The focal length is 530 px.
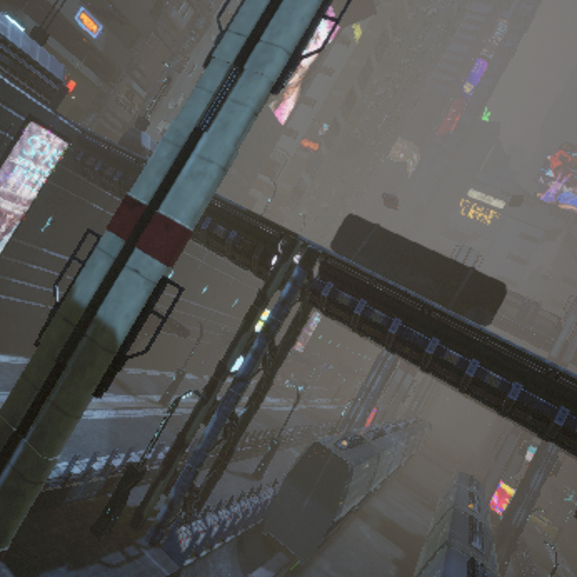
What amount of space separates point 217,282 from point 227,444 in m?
23.4

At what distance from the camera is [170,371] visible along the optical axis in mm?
44484

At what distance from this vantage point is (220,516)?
23751 mm

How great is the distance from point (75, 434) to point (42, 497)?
6.83 metres

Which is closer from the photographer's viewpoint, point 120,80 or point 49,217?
point 49,217

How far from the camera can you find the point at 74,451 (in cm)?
2291

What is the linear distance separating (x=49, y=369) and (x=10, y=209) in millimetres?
13232

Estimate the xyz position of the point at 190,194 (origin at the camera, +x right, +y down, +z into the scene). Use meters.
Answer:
(-2.54, -2.48, 13.40)

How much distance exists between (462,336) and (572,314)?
182 feet

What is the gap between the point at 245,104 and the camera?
1346cm

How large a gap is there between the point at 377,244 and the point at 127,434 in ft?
51.4

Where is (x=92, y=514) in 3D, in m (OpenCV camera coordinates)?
(-6.95, 7.76, 19.57)

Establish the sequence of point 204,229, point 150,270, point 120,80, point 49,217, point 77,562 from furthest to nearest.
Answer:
point 120,80 → point 49,217 → point 204,229 → point 77,562 → point 150,270

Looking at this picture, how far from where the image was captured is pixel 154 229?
13.5 m

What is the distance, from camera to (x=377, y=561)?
3503 cm

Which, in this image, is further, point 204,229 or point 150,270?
point 204,229

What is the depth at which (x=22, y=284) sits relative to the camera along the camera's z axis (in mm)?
26240

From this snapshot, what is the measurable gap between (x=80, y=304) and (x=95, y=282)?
0.68 m

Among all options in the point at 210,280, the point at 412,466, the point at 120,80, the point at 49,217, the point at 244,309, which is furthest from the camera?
the point at 412,466

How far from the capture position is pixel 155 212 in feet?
44.5

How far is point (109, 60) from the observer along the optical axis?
116 feet

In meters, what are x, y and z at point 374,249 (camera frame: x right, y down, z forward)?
(3.92, -1.98, 25.10)

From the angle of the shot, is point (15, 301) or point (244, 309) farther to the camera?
point (244, 309)
